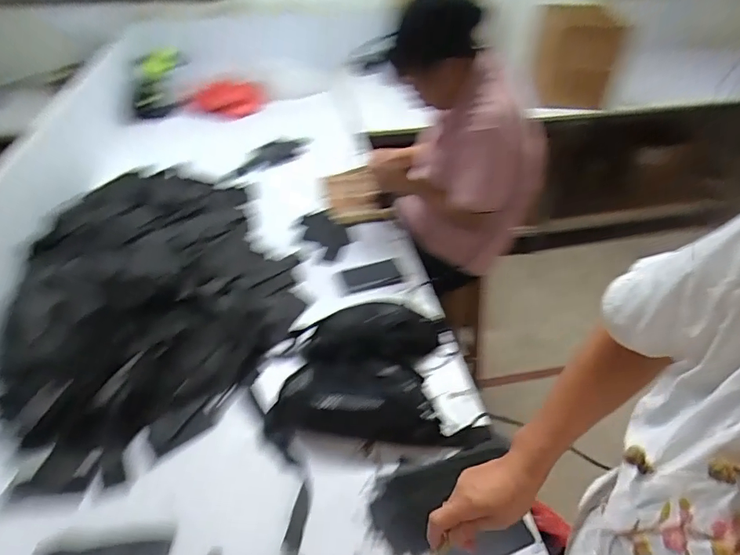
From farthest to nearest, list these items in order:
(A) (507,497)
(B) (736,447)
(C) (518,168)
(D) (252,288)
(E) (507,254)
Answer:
(E) (507,254), (C) (518,168), (D) (252,288), (A) (507,497), (B) (736,447)

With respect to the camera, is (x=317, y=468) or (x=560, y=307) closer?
(x=317, y=468)

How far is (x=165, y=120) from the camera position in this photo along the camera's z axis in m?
1.859

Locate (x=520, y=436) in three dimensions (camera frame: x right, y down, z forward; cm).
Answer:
(17.3, 18.2, 52.0)

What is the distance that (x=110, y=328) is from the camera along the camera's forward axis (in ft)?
2.747

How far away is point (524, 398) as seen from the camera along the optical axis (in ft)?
5.585

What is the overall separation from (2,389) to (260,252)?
0.591m

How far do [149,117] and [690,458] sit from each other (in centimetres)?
206.3

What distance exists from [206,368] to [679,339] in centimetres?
75.4

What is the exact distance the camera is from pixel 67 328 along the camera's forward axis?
835 millimetres

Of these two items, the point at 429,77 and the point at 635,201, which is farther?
the point at 635,201

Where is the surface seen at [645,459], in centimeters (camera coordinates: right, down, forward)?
(16.6, 11.0, 27.3)

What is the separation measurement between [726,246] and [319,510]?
2.009 ft

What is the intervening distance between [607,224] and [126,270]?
8.021 ft

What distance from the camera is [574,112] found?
1.823 metres

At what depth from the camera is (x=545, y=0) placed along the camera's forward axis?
1.617 metres

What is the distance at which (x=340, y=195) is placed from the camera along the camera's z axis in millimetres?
1399

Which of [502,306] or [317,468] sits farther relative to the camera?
[502,306]

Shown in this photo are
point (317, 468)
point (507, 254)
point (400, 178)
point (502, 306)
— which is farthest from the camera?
point (507, 254)

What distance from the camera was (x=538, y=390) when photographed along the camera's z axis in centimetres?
172.1

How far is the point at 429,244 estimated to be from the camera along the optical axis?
1.235 metres

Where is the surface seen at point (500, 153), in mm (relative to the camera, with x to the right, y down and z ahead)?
(317, -302, 1098)

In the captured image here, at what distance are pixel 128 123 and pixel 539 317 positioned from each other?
1988 millimetres
